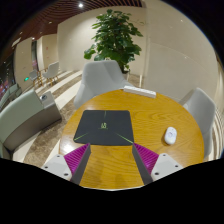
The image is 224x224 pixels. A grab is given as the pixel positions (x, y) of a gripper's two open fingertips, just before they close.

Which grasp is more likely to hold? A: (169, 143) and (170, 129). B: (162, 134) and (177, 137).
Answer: B

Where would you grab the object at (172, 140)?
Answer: [[163, 132], [176, 139]]

